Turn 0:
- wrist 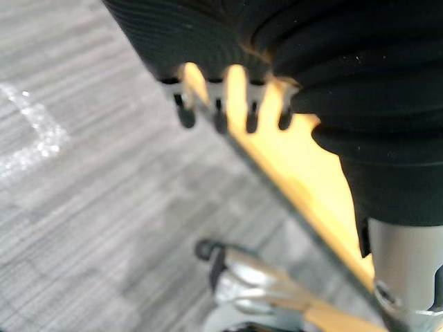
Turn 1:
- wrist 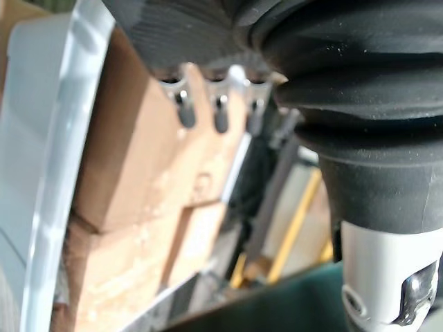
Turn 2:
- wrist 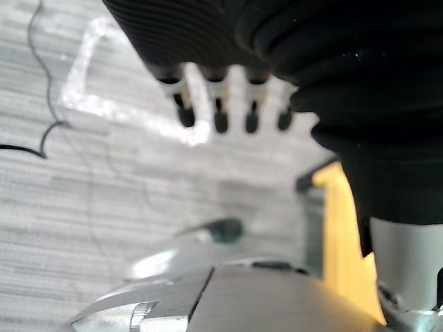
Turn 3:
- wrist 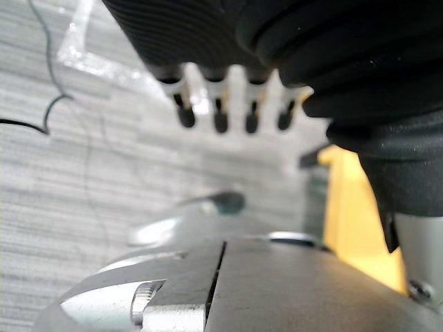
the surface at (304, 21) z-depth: 5.4 centimeters
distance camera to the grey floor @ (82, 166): 48.2 centimeters
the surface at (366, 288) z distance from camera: 8.4 centimeters
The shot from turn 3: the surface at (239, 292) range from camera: 11.4 centimeters
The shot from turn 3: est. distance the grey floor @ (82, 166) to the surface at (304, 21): 55.7 centimeters
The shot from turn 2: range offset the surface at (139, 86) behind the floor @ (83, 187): 9.8 centimeters
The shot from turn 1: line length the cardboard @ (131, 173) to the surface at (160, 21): 21.7 centimeters
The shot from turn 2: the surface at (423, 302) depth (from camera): 7.5 centimeters
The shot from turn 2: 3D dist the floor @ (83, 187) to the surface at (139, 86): 31.0 centimeters
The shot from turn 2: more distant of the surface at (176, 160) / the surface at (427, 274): the surface at (176, 160)
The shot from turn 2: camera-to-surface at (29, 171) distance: 48.1 centimeters
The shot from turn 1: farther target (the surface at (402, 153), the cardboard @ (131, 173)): the cardboard @ (131, 173)
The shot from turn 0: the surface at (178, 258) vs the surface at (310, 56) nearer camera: the surface at (310, 56)
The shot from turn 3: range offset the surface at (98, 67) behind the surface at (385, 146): 45.7 centimeters
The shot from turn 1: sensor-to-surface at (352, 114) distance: 5.2 centimeters
